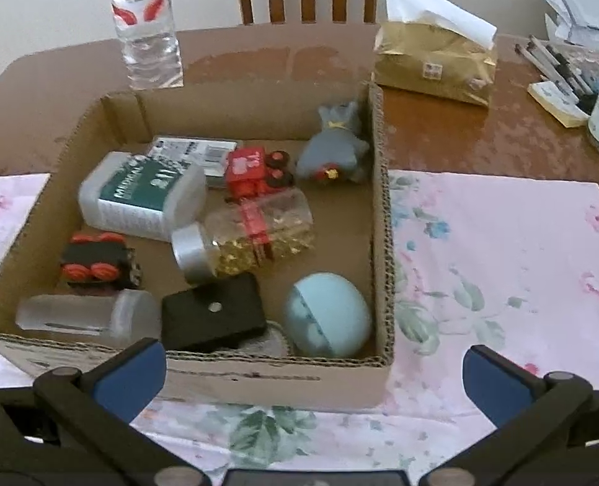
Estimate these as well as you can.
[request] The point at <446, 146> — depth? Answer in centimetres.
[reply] about 42.1 centimetres
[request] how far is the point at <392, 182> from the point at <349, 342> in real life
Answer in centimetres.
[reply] about 17.3 centimetres
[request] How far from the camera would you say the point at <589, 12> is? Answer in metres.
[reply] about 0.844 metres
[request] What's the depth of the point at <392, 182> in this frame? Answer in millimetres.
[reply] about 393 millimetres
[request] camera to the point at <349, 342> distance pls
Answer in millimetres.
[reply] about 273 millimetres
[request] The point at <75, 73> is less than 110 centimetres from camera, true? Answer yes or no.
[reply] yes
